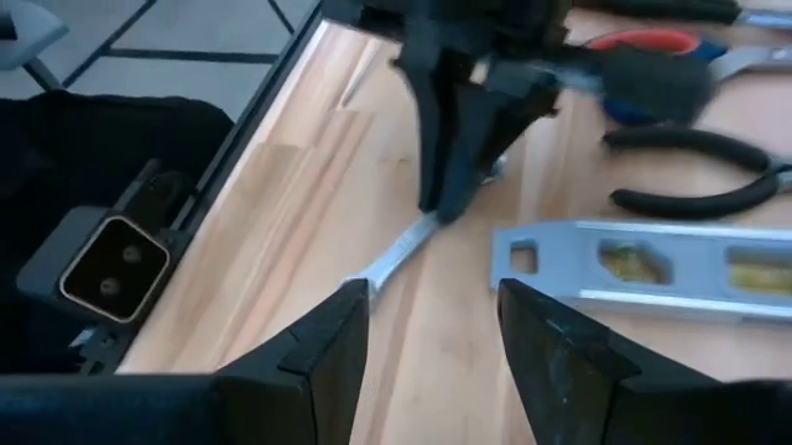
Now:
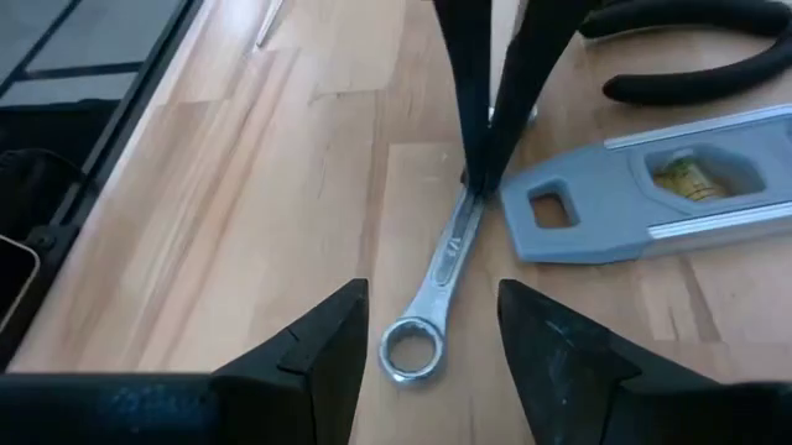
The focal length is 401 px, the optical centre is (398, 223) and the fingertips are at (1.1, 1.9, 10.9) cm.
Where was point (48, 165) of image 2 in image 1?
[180, 185]
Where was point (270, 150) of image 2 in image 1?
[343, 198]
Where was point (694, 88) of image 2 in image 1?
[679, 209]
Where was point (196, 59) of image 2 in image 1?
[291, 107]
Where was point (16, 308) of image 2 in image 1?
[150, 295]
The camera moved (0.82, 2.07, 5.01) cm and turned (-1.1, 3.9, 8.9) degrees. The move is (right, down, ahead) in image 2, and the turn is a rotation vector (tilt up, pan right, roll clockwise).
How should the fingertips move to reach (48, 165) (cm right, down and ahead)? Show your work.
In image 1: (180, 185)
Lens distortion: small
Without the rotation = (180, 185) rotated by (1.1, -3.9, -8.9) degrees = (139, 213)
Shift in x = 139 − 48 = 91 px
Pixels from centre = 139 − 398 = -259 px
Depth = (focal length × move right − pixels from centre × move ahead) ÷ shift = (401 × 0.82 − (-259) × 5.01) ÷ 91 = (328.82 − (-1297.59)) ÷ 91 = 1626.41 ÷ 91 = 17.9 cm
Right of the camera ≈ -15.8 cm
Down from the camera ≈ -2.7 cm
Offset = (right, down, depth) − fingertips = (-15.8, -2.7, 17.9) − (1.1, 1.9, 10.9) = (-16.9, -4.6, 7.0) cm
Between the fingers? no
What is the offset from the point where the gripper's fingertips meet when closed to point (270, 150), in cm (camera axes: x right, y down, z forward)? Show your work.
In image 1: (343, 198)
Lens distortion: small
Without the rotation = (343, 198) rotated by (1.1, -3.9, -8.9) degrees = (311, 201)
Shift in y = 201 − 150 = 51 px
Pixels from centre = 201 − 223 = -22 px
Depth = (focal length × move down − pixels from centre × move ahead) ÷ shift = (401 × 2.07 − (-22) × 5.01) ÷ 51 = (830.07 − (-110.22)) ÷ 51 = 940.29 ÷ 51 = 18.4 cm
Right of the camera = (x − centre x) × depth ÷ focal length = (270 − 398) × 18.4 ÷ 401 = -5.9 cm
Down from the camera = (y − centre y) × depth ÷ focal length = (150 − 223) × 18.4 ÷ 401 = -3.3 cm
Offset = (right, down, depth) − fingertips = (-5.9, -3.3, 18.4) − (1.1, 1.9, 10.9) = (-7.0, -5.2, 7.5) cm
Between the fingers? no
